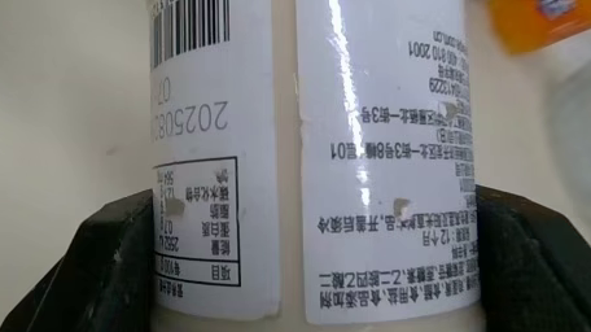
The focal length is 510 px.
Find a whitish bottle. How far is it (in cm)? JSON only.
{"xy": [309, 118], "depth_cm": 6.8}
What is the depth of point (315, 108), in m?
0.07
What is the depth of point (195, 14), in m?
0.08
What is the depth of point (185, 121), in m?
0.08
